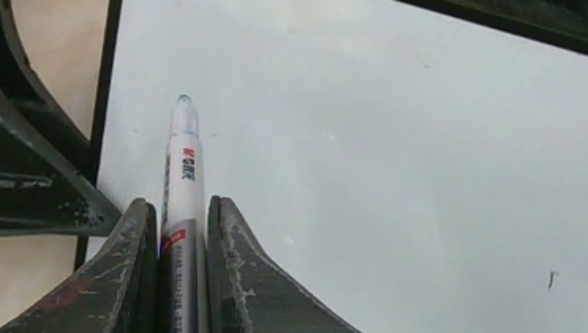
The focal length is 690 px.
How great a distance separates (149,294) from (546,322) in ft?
0.656

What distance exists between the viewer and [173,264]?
12.2 cm

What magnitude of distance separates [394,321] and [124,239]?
18.8 centimetres

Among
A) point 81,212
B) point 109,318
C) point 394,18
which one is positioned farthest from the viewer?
point 81,212

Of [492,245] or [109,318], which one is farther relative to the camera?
[492,245]

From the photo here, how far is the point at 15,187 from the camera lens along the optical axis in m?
0.283

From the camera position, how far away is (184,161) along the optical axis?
167 millimetres

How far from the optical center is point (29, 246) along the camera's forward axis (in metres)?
0.384

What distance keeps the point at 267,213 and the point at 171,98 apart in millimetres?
62

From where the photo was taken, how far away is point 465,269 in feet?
0.874

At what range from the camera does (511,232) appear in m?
0.256

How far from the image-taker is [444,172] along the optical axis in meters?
0.254

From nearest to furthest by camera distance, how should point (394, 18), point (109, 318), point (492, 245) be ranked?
point (109, 318), point (394, 18), point (492, 245)

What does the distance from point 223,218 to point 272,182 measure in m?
0.148

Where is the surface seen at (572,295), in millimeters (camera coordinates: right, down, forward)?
(97, 45, 258)

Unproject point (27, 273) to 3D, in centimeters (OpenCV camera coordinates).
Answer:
(-15.1, 6.1, 37.6)

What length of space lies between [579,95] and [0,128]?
21.6 cm

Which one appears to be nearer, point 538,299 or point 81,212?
point 538,299

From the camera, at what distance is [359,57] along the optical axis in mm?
247

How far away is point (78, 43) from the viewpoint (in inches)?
18.24

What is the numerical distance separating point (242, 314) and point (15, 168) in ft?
0.736

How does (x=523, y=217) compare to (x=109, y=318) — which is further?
(x=523, y=217)

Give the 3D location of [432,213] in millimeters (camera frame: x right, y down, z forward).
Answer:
(50, 17, 262)
